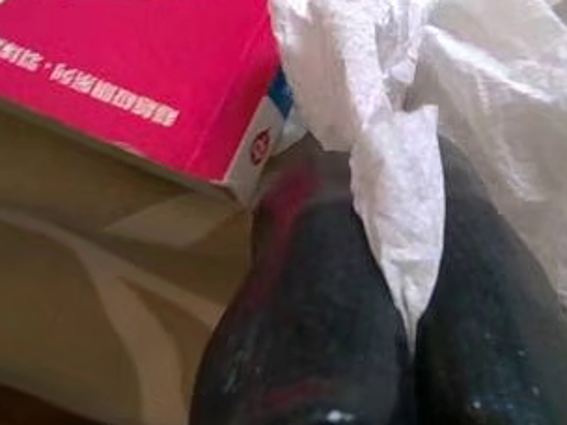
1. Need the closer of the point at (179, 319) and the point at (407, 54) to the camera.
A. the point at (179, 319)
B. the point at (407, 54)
B
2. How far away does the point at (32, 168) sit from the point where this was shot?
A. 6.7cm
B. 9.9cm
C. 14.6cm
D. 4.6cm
C
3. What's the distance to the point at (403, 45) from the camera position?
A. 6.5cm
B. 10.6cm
B
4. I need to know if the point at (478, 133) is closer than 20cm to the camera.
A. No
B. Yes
B
